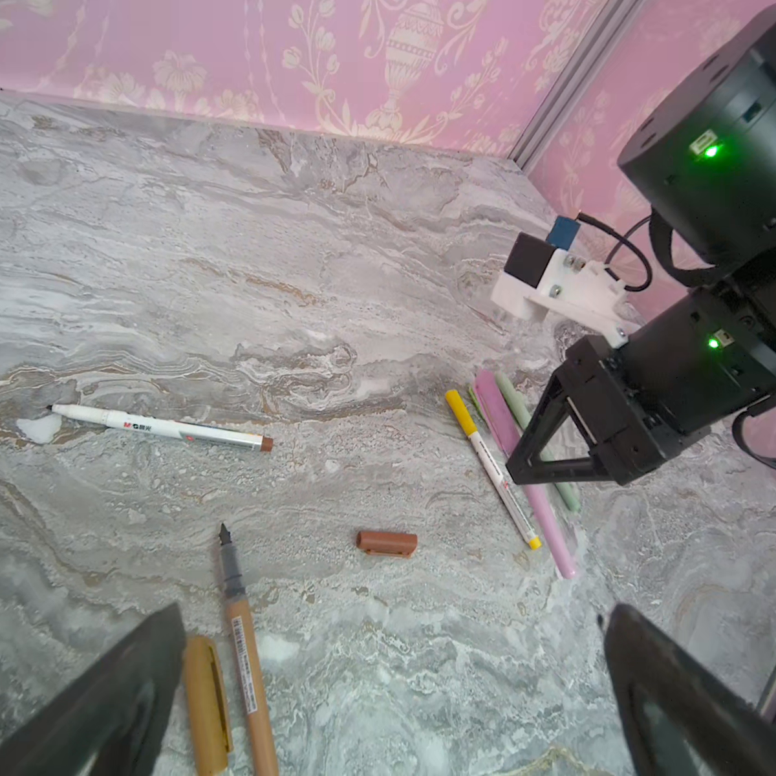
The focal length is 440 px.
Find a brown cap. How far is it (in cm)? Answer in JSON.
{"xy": [387, 544], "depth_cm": 29.6}
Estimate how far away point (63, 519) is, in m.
0.238
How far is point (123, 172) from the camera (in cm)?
39.2
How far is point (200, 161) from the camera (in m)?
0.440
